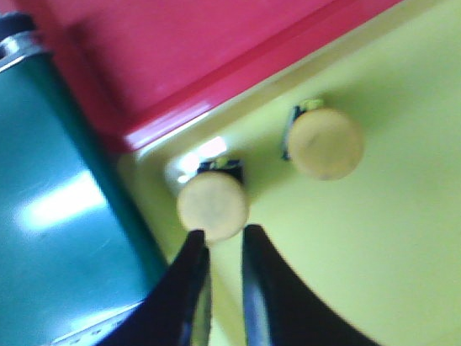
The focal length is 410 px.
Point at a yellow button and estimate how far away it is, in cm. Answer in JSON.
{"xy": [324, 137], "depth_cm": 20.9}
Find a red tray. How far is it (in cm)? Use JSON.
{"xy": [158, 38], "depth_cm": 28.7}
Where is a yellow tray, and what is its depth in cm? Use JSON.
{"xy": [389, 241], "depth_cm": 28.6}
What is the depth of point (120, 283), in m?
0.23
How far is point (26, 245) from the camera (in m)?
0.23
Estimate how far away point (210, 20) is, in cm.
28.4
